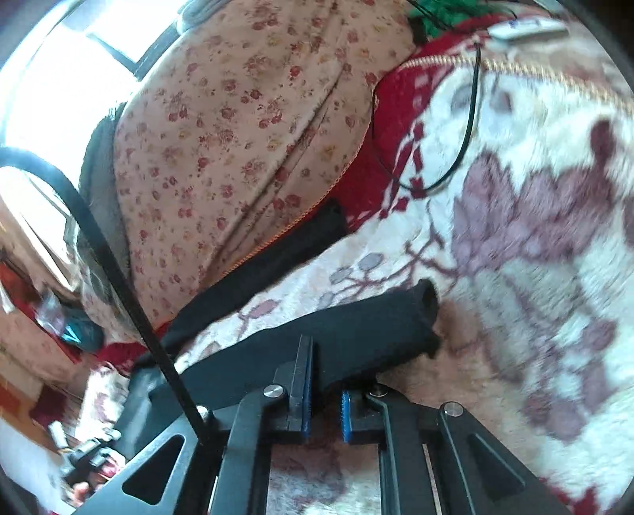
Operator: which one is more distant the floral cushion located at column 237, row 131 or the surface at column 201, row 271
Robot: The surface at column 201, row 271
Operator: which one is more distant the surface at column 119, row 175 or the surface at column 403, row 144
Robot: The surface at column 119, row 175
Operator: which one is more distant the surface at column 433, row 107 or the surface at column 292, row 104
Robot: The surface at column 292, row 104
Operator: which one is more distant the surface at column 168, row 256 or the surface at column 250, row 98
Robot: The surface at column 168, row 256
